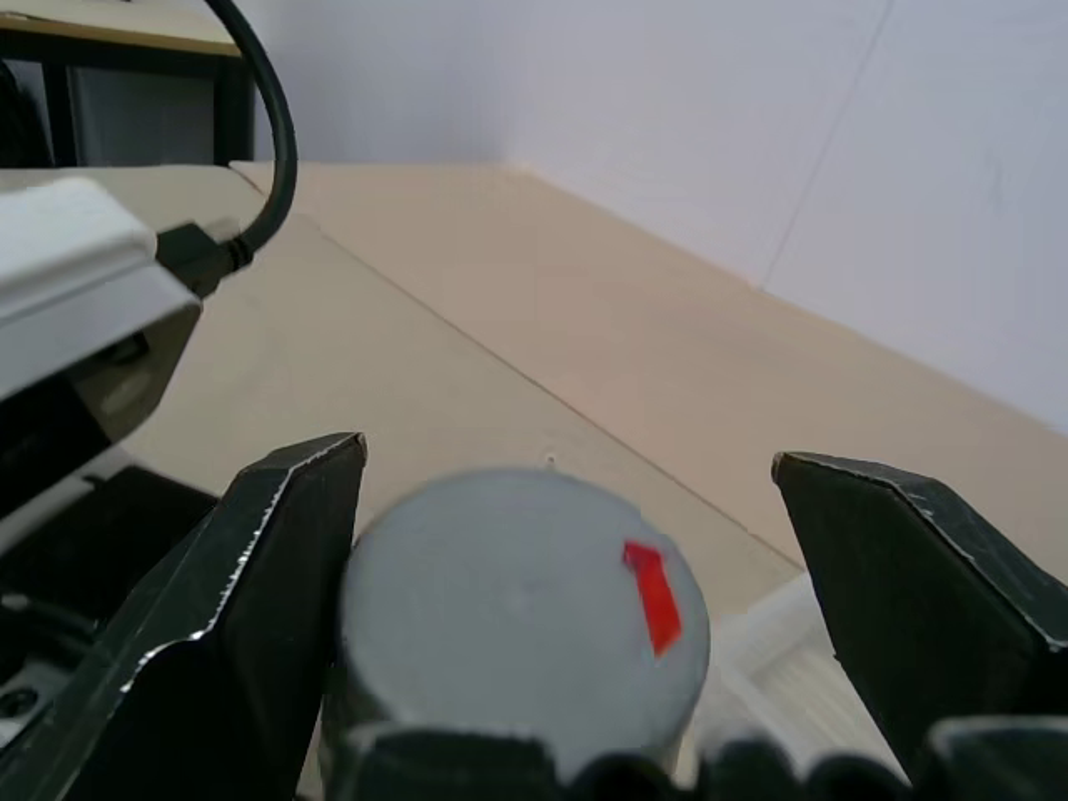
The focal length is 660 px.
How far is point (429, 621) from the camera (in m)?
0.070
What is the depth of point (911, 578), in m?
0.070
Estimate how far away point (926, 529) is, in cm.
6.8
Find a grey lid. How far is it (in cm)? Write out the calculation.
Position in the image: (523, 608)
Endpoints: (343, 576), (709, 656)
Span in the image = sqrt((709 - 343)**2 + (656 - 576)**2) = 375 px
Actual span ~ 4.4 cm
Distance = focal length * actual span / span in the image = 660 * 4.4 / 375 = 7.7 cm
